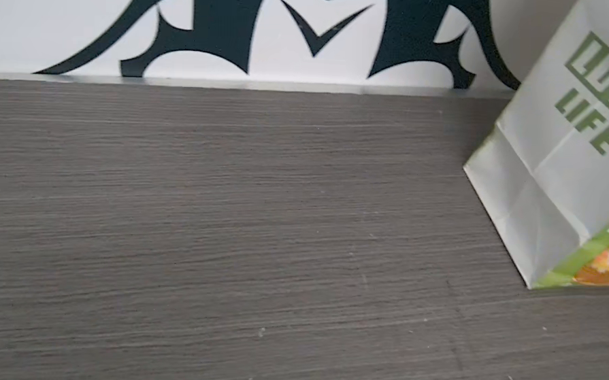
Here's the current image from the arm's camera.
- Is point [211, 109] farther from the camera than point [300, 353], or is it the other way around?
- point [211, 109]
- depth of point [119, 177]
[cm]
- 32.5 cm
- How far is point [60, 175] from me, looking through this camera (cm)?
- 31.3 cm
